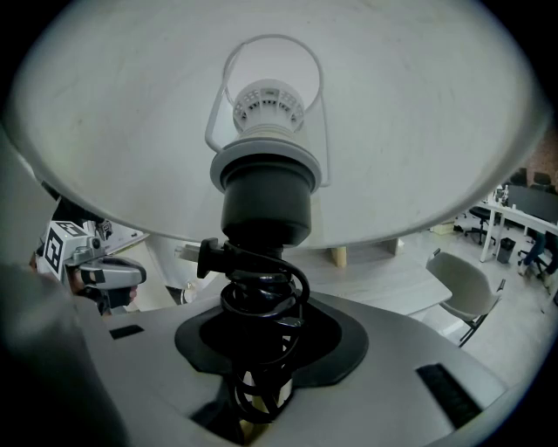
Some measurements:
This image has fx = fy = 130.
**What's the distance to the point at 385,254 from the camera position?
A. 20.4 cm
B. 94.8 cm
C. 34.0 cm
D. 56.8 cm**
D

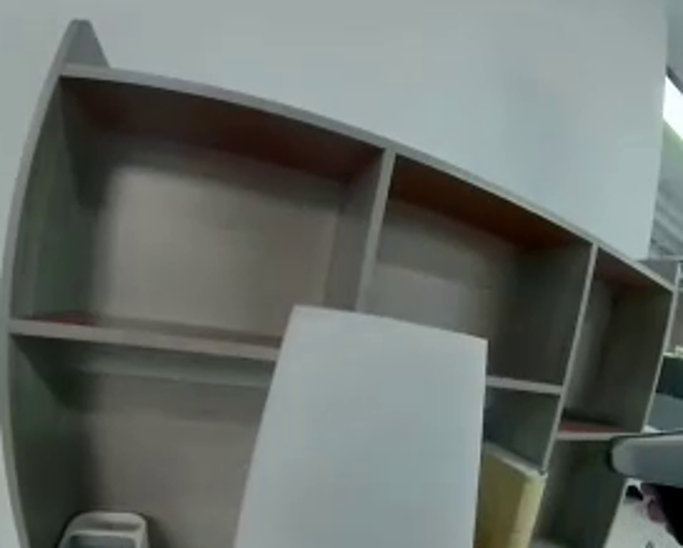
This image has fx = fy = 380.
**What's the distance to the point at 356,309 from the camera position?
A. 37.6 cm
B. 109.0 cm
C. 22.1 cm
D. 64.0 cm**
A

